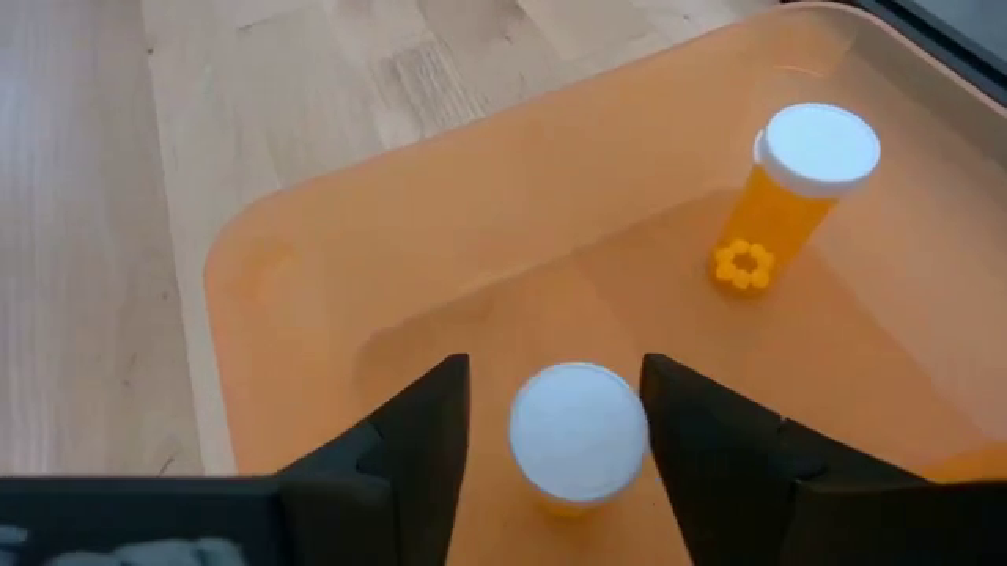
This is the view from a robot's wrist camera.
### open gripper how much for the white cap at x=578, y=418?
24 mm

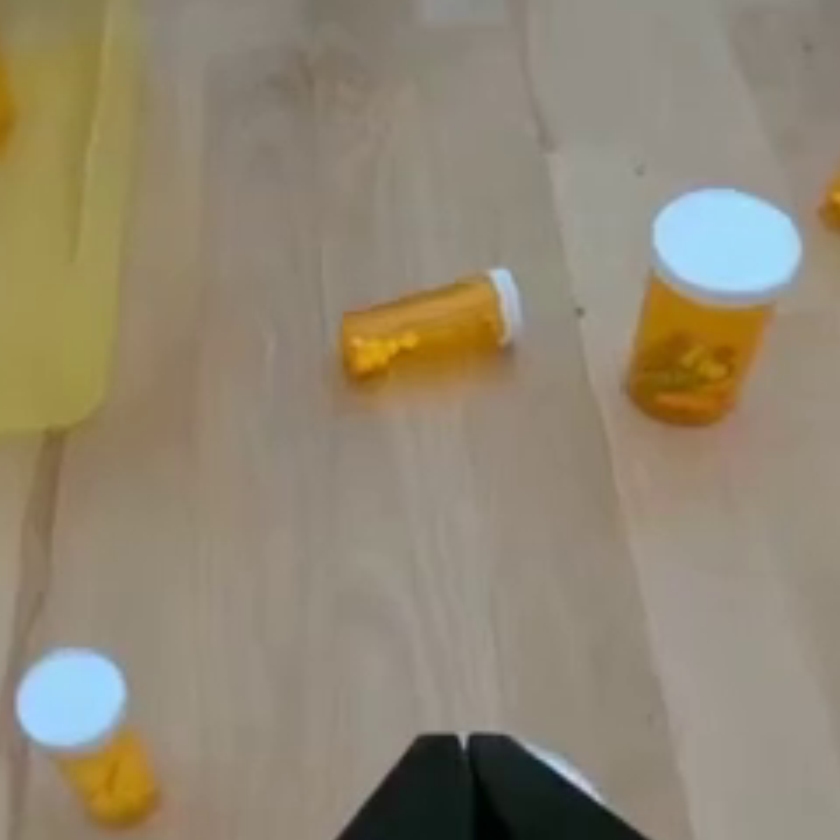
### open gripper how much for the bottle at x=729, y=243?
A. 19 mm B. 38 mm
B

